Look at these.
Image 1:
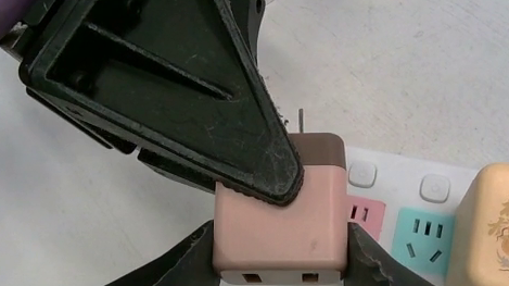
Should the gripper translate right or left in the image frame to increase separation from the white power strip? left
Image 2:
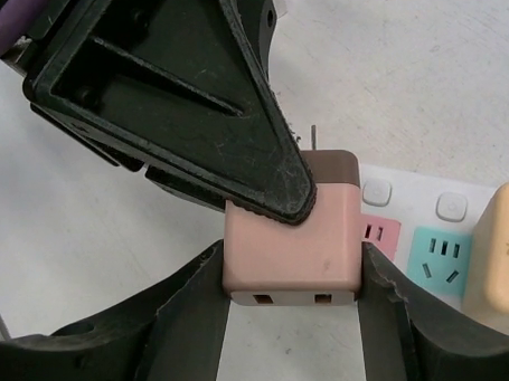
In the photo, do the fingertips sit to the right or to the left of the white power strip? left
